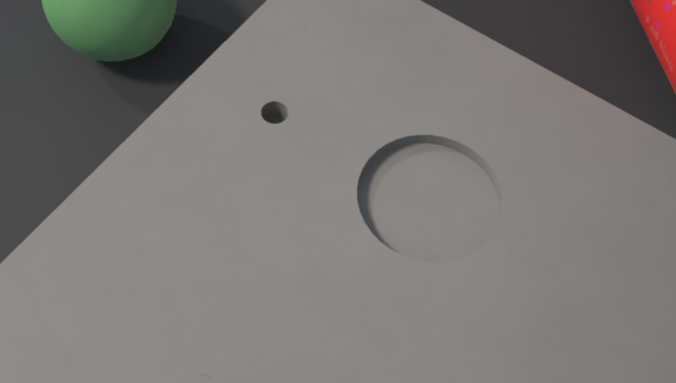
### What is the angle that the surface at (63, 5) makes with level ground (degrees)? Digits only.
62

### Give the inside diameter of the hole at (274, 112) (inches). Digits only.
0.3

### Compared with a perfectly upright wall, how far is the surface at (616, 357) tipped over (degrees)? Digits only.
90

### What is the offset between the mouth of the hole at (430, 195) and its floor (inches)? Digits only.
0.2

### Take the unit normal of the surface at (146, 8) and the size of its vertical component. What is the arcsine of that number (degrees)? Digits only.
27

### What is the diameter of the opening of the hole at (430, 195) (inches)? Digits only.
1.7

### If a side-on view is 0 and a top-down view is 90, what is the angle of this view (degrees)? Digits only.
59

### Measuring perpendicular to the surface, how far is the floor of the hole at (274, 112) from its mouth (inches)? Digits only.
0.3

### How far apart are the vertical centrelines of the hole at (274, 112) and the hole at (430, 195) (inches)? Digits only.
2.2

